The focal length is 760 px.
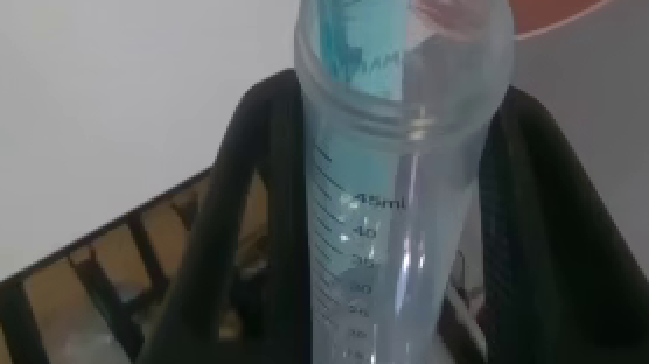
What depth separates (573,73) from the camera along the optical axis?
0.46 m

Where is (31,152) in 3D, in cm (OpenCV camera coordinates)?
(-12.1, -1.2, 31.2)

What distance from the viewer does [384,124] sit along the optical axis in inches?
4.23

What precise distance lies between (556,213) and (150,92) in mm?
246

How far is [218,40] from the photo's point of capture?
0.31 meters

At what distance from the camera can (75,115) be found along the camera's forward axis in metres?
0.31

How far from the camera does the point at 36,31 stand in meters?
0.26

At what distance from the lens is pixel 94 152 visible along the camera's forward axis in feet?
1.09

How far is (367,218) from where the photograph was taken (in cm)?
12.4

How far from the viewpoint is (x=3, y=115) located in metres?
0.28

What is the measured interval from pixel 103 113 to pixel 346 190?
217 millimetres

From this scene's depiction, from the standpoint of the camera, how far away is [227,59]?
1.055 ft

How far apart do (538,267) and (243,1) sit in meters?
0.23

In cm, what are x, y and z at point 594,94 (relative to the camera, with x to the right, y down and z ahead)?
(16.5, -5.4, 46.0)

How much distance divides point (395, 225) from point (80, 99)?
0.21 metres

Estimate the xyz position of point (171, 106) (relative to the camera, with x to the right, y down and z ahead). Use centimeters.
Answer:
(-6.7, -3.4, 33.1)
